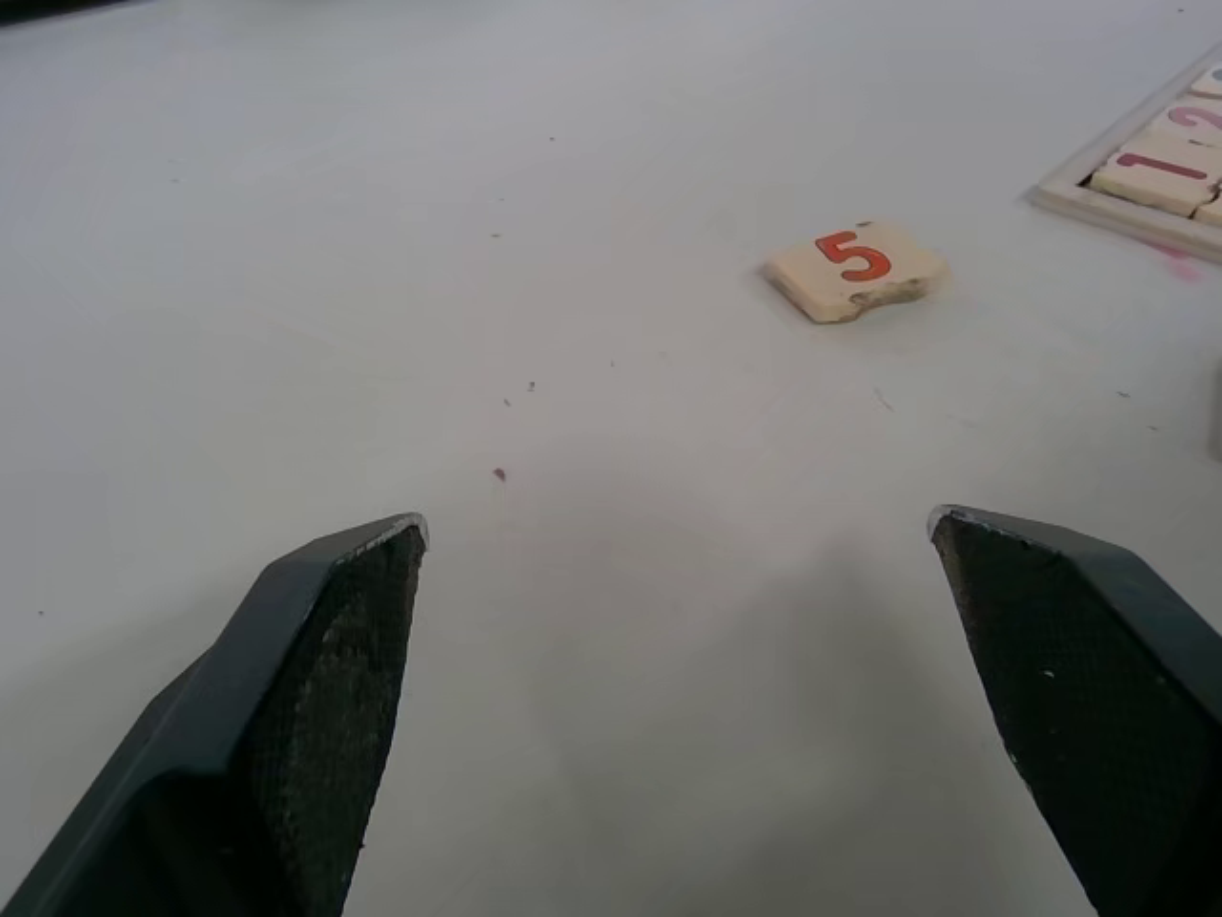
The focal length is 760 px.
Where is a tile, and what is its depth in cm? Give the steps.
Pixel: (837, 276)
Edge pixels: (785, 294), (925, 249)
Apparent size = √((925 − 785)² + (294 − 249)²) = 147 px
True size ≈ 3.7 cm
Distance = focal length × true size / apparent size = 760 × 3.7 / 147 = 19.1 cm
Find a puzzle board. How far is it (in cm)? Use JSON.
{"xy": [1142, 182], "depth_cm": 19.4}
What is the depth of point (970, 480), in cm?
13.6
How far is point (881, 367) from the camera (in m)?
0.16
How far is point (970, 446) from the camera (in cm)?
14.3
